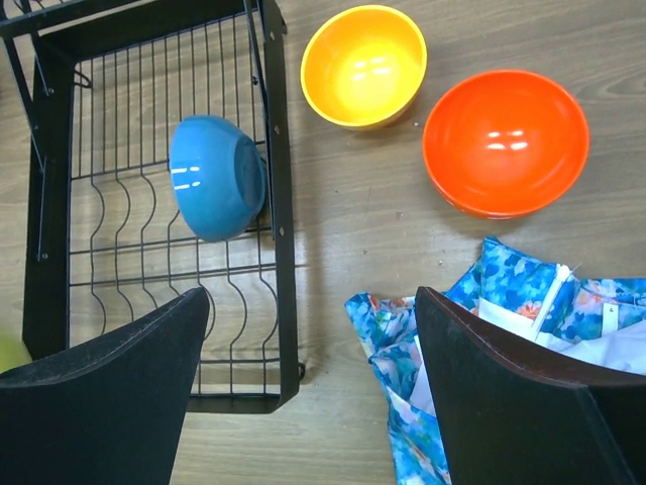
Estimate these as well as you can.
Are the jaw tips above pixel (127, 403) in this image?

Yes

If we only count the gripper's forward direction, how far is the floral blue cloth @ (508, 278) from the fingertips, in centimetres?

9.6 centimetres

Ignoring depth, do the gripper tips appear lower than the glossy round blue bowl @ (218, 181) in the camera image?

Yes

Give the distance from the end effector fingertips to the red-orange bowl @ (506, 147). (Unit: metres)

0.237 metres

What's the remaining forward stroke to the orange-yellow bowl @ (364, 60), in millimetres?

296 millimetres

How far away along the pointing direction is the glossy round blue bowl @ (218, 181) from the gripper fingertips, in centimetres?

16.3 centimetres

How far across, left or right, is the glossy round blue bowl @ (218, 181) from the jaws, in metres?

0.079 metres to the left

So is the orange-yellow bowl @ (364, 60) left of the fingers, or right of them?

Right

